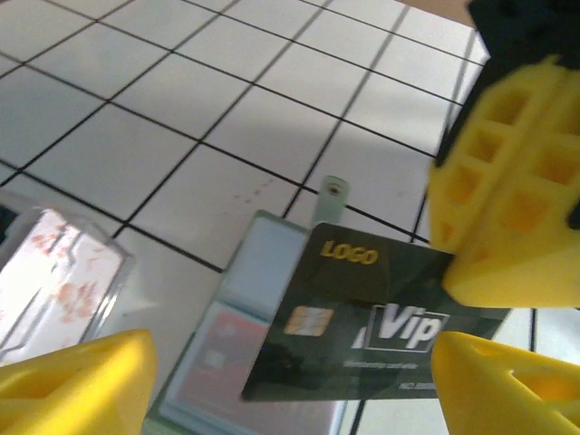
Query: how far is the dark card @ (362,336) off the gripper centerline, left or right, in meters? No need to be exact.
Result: right by 0.02 meters
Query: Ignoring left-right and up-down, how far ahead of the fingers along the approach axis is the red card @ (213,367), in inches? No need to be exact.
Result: 3 inches
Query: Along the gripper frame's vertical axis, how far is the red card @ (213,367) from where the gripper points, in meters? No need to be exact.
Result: down by 0.10 meters
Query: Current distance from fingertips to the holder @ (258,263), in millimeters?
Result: 147 millimeters
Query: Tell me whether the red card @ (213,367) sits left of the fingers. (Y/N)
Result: Y
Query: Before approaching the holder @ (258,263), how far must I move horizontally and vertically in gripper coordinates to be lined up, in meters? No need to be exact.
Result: left by 0.02 meters; down by 0.06 meters
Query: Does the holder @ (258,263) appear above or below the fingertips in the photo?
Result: above
